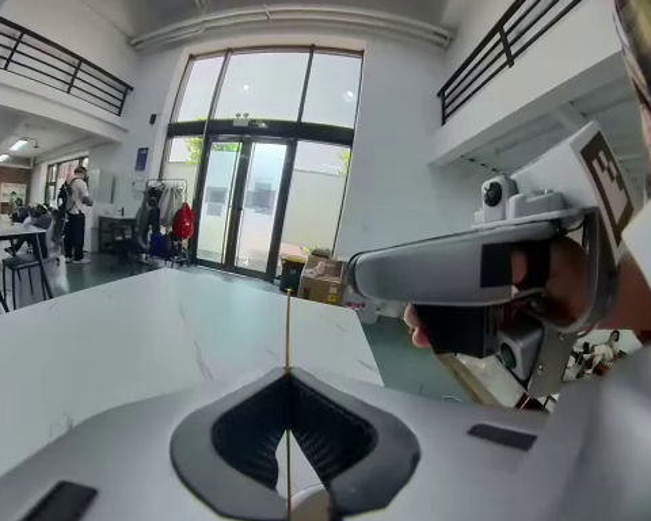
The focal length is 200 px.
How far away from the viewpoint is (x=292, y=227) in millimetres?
3342

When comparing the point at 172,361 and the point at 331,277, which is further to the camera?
the point at 331,277

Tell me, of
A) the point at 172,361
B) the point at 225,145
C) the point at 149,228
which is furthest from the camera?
the point at 225,145

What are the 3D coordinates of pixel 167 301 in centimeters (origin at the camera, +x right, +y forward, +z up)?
(-38.3, 40.3, -10.0)

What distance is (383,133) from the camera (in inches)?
116.23

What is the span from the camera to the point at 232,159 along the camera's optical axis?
311.0 cm

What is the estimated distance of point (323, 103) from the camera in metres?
3.066

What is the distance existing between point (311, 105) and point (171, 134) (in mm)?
2673

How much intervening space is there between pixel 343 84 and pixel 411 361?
4.281 m

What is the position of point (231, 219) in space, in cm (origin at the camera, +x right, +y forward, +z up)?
(-159.0, 323.3, 73.1)

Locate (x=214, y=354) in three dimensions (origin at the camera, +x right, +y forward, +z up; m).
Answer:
(-0.185, 0.296, -0.163)

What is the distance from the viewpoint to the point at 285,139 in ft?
10.180

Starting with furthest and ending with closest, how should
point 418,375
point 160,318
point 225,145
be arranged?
point 225,145, point 418,375, point 160,318

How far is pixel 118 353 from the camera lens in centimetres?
20.4

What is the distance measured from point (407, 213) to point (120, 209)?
520.5 cm

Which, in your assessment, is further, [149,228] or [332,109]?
[332,109]

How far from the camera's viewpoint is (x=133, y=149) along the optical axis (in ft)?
8.649

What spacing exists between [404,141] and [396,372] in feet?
10.376

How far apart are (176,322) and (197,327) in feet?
0.156

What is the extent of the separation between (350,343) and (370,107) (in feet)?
11.935

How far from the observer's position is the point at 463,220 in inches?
121.80

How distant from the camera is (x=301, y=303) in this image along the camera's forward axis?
2.071 ft

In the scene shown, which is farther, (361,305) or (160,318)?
(361,305)
